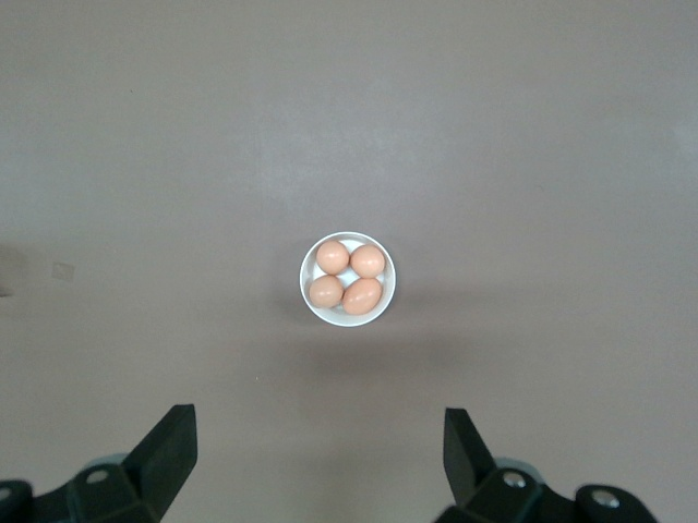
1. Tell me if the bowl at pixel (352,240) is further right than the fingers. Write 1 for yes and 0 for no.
1
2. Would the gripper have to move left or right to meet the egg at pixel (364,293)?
right
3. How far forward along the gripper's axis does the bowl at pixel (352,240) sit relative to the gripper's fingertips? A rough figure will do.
approx. 15 inches
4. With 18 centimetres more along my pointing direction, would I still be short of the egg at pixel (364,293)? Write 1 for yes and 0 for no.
1
